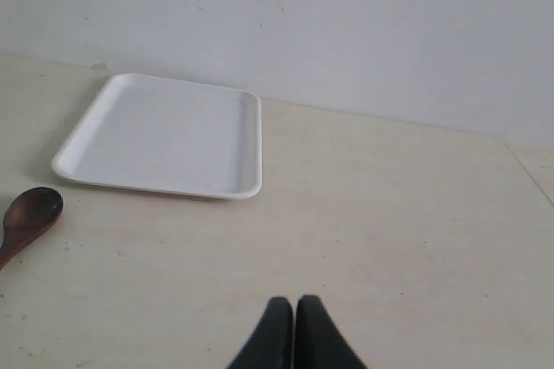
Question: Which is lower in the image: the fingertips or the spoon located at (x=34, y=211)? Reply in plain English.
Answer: In the image, the fingertips appear lower than the spoon located at (x=34, y=211).

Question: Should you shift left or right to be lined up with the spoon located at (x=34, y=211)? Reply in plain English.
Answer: The side of the gripper that the spoon located at (x=34, y=211) is on is the left.

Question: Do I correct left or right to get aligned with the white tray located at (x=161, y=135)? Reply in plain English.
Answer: To bring the tool in line with the white tray located at (x=161, y=135), nudge it left.

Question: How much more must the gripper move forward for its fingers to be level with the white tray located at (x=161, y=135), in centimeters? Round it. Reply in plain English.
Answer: Looking down the gripper's axis, the fingertips are behind the white tray located at (x=161, y=135) by 42 centimeters.

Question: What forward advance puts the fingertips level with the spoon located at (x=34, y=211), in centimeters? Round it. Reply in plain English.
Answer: The approach depth from the fingertips to the spoon located at (x=34, y=211) is about 25 centimeters.

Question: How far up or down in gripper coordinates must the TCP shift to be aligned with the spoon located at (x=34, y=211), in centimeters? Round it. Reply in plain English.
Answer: In the tool frame, the vertical correction needed to align with the spoon located at (x=34, y=211) is 6 centimeters down.

